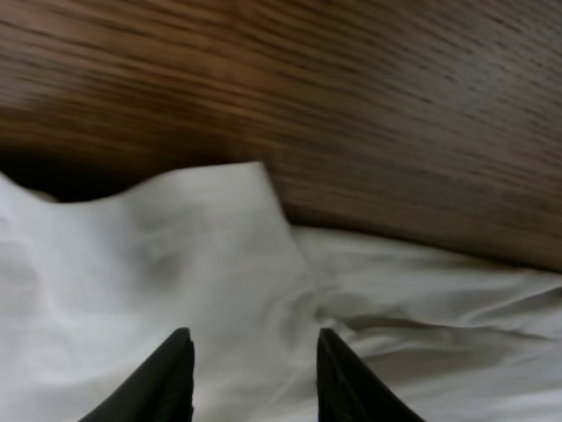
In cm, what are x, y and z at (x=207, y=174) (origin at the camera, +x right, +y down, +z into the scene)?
(-2.2, -1.1, 11.2)

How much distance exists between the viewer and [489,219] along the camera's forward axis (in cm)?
16.2

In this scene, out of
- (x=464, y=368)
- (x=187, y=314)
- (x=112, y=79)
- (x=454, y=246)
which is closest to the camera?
(x=112, y=79)

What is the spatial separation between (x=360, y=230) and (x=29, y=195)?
110 millimetres

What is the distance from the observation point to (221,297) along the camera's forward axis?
5.35 inches

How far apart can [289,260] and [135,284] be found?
54mm

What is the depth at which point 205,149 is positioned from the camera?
0.111m

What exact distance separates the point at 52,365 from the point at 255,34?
137 mm

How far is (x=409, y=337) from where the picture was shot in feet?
0.607

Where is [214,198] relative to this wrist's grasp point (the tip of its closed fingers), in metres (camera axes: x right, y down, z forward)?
(-0.014, -0.038, 0.021)

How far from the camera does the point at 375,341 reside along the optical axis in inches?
7.10

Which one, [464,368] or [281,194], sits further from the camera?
[464,368]

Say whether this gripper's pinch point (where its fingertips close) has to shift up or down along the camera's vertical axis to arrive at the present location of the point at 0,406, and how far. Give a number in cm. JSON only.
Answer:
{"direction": "down", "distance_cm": 4.5}

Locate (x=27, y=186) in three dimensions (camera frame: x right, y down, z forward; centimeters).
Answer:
(-7.2, -0.7, 10.4)

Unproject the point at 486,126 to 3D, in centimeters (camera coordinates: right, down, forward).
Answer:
(7.0, -2.9, 13.3)

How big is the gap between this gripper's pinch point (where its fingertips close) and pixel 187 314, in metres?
0.049

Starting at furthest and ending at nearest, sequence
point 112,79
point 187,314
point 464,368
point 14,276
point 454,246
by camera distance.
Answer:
point 464,368, point 454,246, point 187,314, point 14,276, point 112,79

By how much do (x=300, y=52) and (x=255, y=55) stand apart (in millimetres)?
12

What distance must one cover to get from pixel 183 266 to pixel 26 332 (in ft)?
0.205

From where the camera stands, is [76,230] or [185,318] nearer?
[76,230]

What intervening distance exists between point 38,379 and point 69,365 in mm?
16

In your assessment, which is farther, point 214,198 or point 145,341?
point 145,341

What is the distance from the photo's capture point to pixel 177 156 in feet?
0.361

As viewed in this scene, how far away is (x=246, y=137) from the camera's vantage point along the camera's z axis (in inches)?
4.43

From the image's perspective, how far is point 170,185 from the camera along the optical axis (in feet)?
0.360

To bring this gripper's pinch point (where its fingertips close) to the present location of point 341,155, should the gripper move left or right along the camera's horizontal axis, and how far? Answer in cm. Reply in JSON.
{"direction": "right", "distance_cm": 2.6}

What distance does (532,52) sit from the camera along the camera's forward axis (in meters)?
0.122
